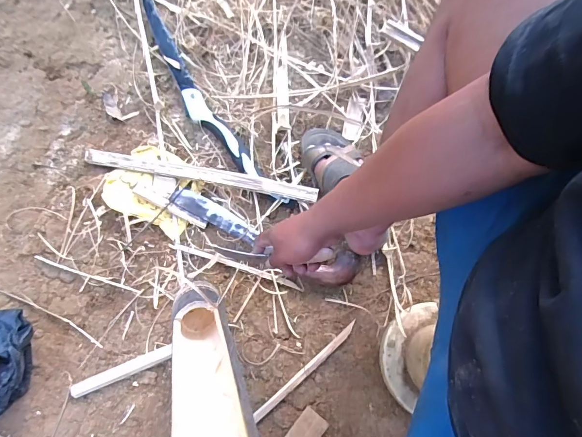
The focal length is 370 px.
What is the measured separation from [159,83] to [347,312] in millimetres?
624

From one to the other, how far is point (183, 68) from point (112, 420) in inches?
28.12

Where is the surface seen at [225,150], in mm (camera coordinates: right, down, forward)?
(-137, -138, 752)

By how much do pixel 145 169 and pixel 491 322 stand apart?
26.40 inches

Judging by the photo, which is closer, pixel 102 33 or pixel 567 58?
pixel 567 58

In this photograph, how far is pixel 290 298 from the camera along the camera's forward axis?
695mm

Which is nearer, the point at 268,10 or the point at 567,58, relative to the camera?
the point at 567,58

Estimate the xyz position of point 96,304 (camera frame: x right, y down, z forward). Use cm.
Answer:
(-37.1, 16.4, 66.9)

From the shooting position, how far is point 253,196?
28.34 inches

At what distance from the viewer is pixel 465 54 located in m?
0.37

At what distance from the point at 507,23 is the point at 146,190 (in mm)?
622

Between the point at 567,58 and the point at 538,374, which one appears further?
the point at 567,58

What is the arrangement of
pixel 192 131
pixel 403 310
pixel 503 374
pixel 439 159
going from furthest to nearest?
pixel 192 131 → pixel 403 310 → pixel 439 159 → pixel 503 374

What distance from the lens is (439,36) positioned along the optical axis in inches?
16.36

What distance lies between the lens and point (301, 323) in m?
0.69

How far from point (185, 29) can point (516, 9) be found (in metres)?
0.68

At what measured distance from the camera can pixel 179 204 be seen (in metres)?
0.71

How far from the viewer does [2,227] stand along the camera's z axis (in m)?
0.70

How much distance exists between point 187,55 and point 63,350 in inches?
25.77

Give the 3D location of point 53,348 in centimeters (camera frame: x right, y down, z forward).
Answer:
(-44.4, 24.3, 64.6)

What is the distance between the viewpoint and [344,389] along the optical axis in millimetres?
649

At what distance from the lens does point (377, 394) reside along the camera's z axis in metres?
0.64

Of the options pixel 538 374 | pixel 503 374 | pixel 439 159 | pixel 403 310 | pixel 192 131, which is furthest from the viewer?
pixel 192 131
